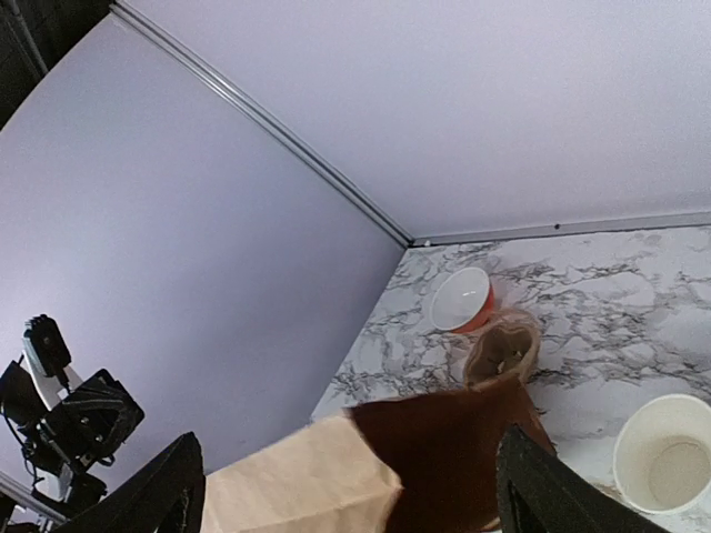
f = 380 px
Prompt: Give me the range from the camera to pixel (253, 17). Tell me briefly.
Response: Looks like 21.8 inches.

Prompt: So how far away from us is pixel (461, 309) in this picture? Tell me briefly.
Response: 24.1 inches or so.

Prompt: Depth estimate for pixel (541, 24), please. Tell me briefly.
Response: About 12.7 inches.

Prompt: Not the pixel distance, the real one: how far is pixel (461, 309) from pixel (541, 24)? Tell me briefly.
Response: Roughly 17.5 inches in a straight line.

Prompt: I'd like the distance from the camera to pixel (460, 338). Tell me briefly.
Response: Around 24.0 inches.

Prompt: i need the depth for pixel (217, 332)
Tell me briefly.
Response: Roughly 30.3 inches from the viewpoint.

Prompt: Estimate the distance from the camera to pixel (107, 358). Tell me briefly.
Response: 26.0 inches or so.

